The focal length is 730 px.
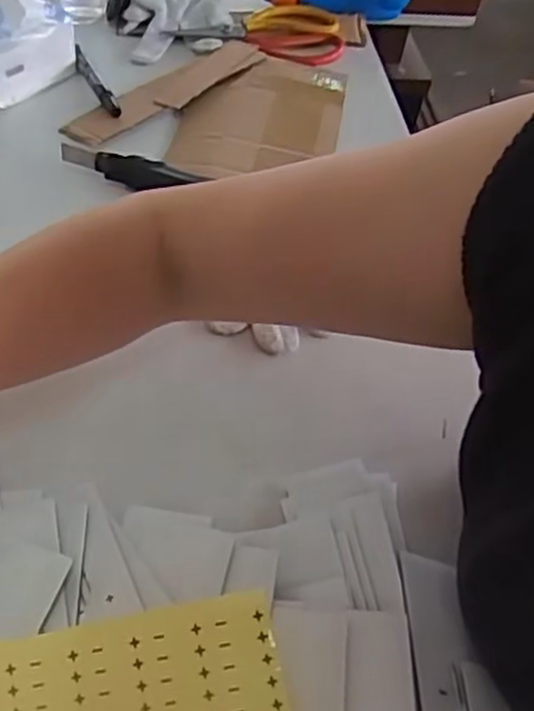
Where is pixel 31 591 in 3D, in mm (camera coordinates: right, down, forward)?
(-108, 108, 325)

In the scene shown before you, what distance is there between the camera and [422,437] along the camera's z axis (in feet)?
1.46

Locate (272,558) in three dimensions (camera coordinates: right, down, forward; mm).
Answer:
(2, 96, 349)

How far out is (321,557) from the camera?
362 mm

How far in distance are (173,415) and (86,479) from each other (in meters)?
0.07

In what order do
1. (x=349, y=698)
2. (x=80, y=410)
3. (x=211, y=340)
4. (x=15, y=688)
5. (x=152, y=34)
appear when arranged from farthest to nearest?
(x=152, y=34), (x=211, y=340), (x=80, y=410), (x=349, y=698), (x=15, y=688)

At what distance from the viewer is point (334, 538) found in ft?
1.22

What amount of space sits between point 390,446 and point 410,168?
0.599ft

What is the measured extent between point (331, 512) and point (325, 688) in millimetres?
92

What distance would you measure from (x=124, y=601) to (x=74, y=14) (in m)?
0.65

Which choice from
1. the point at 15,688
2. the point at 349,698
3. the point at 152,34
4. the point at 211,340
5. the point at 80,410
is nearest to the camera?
the point at 15,688

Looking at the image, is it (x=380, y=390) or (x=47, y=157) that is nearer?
(x=380, y=390)

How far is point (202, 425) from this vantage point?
436 mm

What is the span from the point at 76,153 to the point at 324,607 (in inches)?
16.16

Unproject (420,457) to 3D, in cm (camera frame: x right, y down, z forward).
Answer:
(8.8, 5.9, 44.0)

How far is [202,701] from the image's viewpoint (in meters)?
0.28

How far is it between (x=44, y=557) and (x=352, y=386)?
0.21 metres

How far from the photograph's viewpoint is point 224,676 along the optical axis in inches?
11.27

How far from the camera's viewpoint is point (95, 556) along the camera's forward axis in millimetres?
345

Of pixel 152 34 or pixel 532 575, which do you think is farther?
pixel 152 34

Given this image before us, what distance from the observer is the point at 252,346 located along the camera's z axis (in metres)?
0.47

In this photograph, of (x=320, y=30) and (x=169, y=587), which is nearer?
(x=169, y=587)

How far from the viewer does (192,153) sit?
58.9cm
